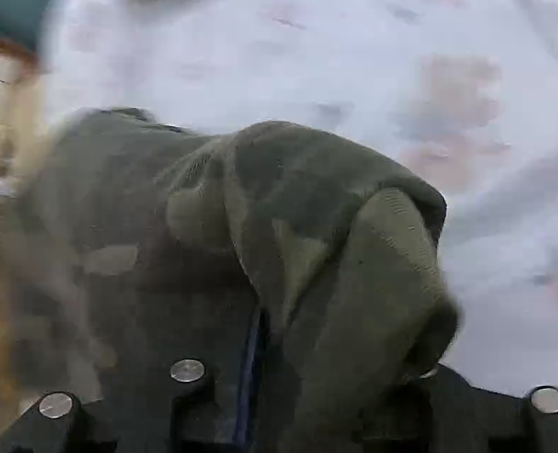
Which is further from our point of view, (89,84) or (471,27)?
(89,84)

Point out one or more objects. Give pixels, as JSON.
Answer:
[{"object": "pants", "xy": [247, 243]}]

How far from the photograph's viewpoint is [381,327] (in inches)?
2.91

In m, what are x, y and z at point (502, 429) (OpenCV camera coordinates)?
(0.039, 0.038, 0.065)

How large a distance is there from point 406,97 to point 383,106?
0.012 meters

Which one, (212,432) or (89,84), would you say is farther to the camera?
(89,84)

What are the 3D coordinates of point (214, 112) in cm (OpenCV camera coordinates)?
(-4.2, -7.3, 27.4)

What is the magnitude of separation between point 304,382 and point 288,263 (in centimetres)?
2.4

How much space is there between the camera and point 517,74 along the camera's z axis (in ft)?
0.512

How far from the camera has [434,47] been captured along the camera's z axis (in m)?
0.186

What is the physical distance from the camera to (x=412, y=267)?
0.073m

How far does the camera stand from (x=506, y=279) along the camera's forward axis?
5.91 inches

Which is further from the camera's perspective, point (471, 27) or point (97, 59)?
point (97, 59)

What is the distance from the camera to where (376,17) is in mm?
210

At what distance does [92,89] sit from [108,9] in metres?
0.094

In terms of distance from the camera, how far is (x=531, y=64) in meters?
0.152

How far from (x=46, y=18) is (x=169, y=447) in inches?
23.06

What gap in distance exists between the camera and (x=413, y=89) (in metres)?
0.191
